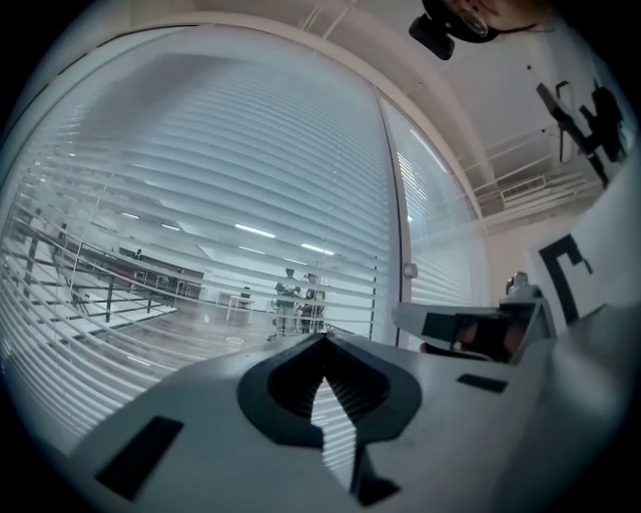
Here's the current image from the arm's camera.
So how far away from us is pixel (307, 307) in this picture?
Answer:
8.3 in
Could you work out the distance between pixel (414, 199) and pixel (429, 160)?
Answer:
21.1 in
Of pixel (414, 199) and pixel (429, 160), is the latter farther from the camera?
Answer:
Yes
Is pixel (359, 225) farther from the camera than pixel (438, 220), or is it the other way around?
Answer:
Pixel (438, 220)
